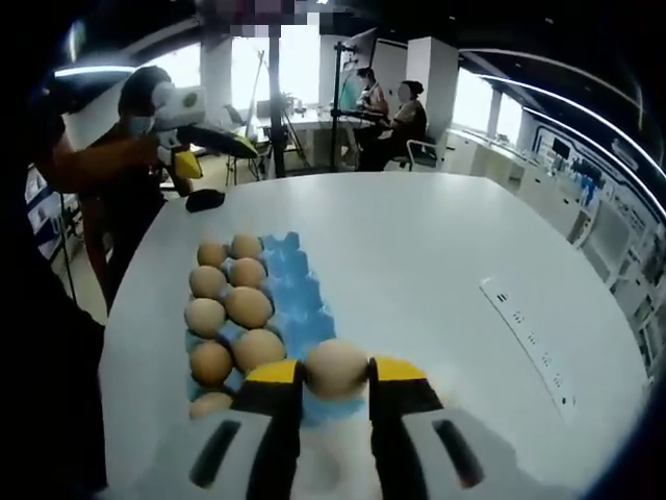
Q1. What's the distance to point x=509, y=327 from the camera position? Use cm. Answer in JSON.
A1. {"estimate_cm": 22.0}

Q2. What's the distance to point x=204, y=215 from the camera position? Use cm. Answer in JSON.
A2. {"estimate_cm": 39.7}

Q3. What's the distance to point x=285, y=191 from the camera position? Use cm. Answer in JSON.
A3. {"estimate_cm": 47.9}

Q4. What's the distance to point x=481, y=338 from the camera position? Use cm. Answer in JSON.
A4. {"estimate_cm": 21.3}

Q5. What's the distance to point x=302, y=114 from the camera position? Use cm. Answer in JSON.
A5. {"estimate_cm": 233.8}

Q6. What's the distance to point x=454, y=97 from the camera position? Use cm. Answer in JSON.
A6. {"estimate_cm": 315.5}

